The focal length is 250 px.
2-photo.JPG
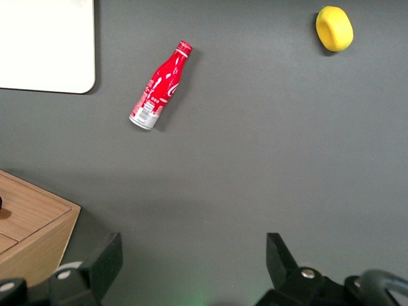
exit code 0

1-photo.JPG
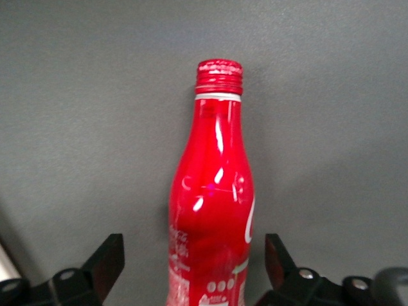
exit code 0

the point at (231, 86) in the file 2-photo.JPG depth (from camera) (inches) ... 20.4
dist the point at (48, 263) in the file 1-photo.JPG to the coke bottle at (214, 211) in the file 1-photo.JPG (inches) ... 5.6
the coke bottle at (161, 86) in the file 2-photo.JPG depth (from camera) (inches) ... 18.8
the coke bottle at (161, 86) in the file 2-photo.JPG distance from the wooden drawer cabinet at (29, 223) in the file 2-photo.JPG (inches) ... 14.2
